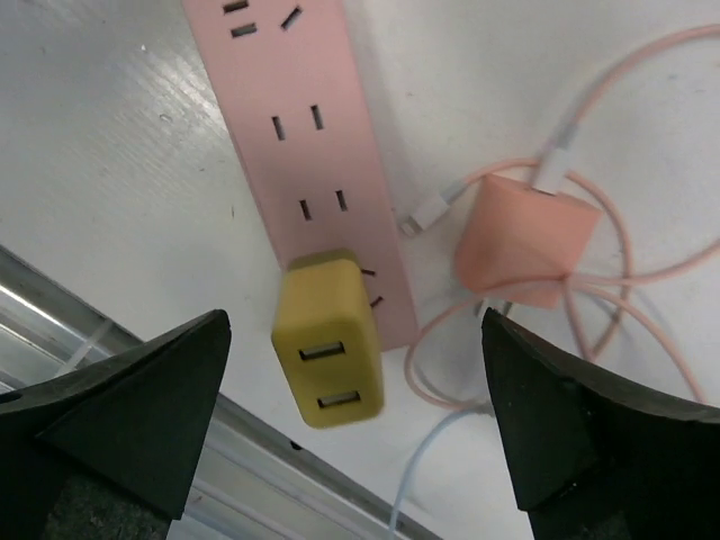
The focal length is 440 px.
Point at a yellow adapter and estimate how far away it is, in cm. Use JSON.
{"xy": [326, 342], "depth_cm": 12.0}
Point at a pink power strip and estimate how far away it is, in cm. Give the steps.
Location: (278, 61)
Opposite edges: (248, 184), (377, 152)
Size in pixels = sqrt((377 - 248)**2 + (184 - 152)**2) = 133 px
Actual size ~ 4.3 cm
Distance = focal length * actual size / size in pixels = 440 * 4.3 / 133 = 14.2 cm
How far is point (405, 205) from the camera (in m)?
0.180
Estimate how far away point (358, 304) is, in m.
0.124
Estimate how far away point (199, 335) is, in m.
0.126
